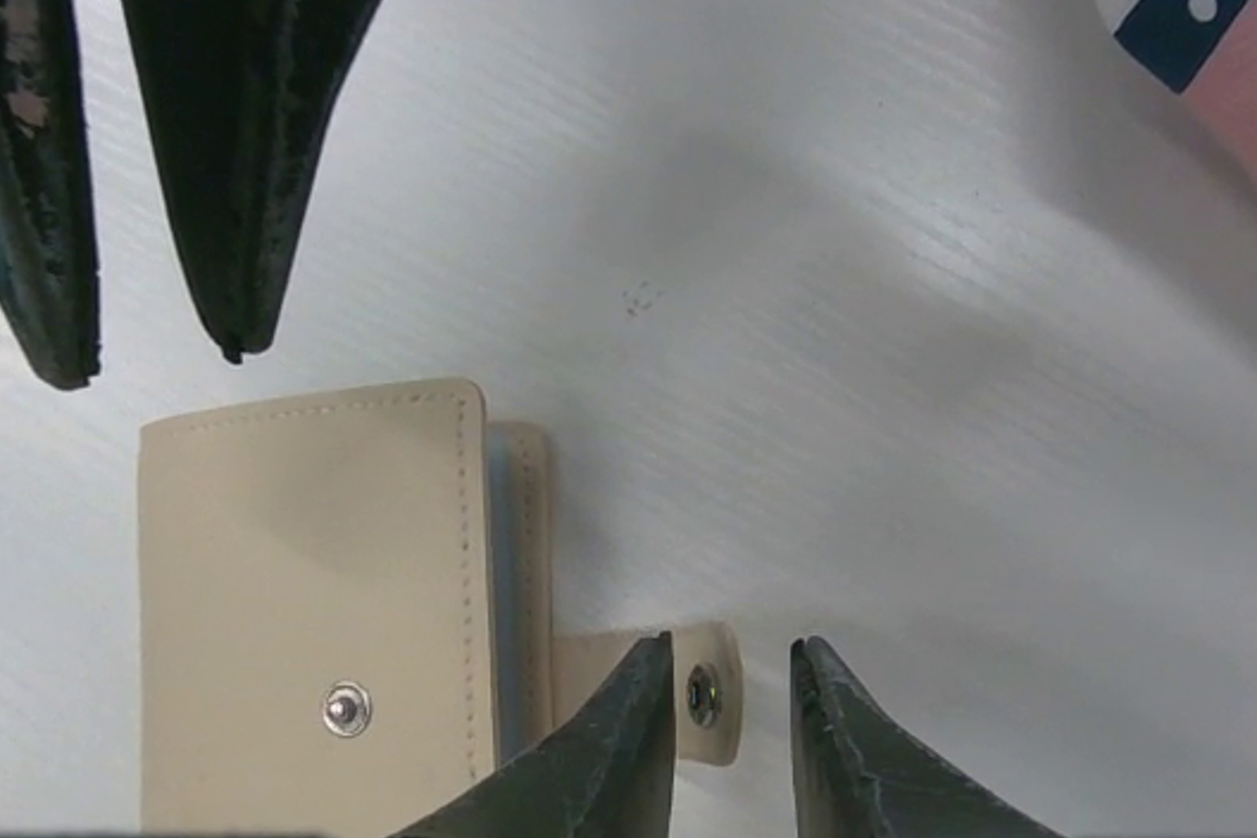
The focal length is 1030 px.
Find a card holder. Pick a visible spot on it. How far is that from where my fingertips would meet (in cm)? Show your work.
Where the fingertips would meet: pixel (729, 655), depth ≈ 15.0 cm
Card holder: pixel (363, 667), depth ≈ 16.5 cm
Ahead = object depth - fingertip depth = 16.5 - 15.0 = 1.5 cm
Right of the fingertips ≈ -5.9 cm
Down from the fingertips ≈ 0.4 cm
Distance = sqrt(ahead^2 + right^2 + down^2) = sqrt(1.5^2 + (-5.9)^2 + 0.4^2) = 6.1 cm
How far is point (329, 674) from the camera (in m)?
0.17
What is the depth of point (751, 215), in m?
0.19
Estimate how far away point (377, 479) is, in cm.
16.5
